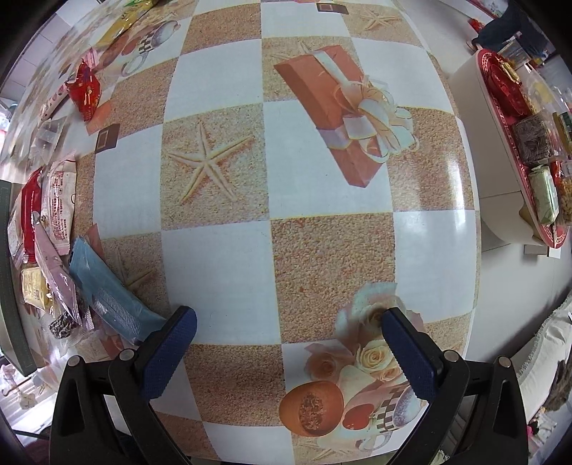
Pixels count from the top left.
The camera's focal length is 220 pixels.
I need the actual distance from point (x=160, y=150) to the starfish @ (x=207, y=161), not the on-screen one. Report lengths in mm. It may not be in the frame, in which case answer "none".
34
How far back from the lens is point (x=358, y=350)? Report lengths in mm.
108
For this image, determine the depth of the ribboned gift box. Report lengths in mm. It may not be in the frame, in which case answer "none".
105
What's the depth to point (x=167, y=337)? Report lengths in mm.
76
